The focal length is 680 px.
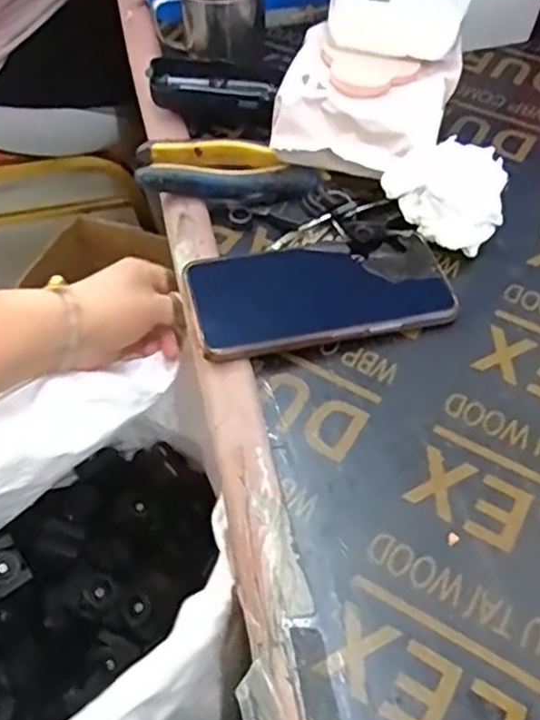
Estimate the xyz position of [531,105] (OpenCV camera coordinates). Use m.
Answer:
(0.216, -0.210, 0.563)

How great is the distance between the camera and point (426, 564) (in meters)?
0.343

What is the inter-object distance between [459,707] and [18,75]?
0.913m

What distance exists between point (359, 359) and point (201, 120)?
25.0cm

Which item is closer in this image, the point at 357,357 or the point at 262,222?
the point at 357,357

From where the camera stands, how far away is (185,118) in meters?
0.534

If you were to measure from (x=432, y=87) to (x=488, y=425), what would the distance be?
23.2 cm

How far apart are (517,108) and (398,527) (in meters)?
0.384

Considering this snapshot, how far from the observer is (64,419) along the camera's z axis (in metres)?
0.491

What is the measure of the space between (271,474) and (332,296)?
0.200m

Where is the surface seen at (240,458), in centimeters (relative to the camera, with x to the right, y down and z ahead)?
(-1.6, 5.4, 37.1)

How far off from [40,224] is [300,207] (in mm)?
754

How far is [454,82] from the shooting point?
18.43 inches

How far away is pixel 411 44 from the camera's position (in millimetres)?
471

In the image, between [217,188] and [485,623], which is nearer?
[485,623]

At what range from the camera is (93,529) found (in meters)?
0.670

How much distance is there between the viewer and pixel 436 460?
37.6 centimetres

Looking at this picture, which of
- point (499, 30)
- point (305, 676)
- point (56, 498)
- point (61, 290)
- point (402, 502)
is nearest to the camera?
point (305, 676)

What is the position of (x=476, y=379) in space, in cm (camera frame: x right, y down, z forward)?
(12.3, 1.2, 40.6)

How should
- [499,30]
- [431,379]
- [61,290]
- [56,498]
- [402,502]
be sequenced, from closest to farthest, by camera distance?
[402,502] < [431,379] < [61,290] < [499,30] < [56,498]

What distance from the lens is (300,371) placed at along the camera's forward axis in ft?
1.351

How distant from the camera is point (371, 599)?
33.3 centimetres

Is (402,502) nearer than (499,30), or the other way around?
(402,502)
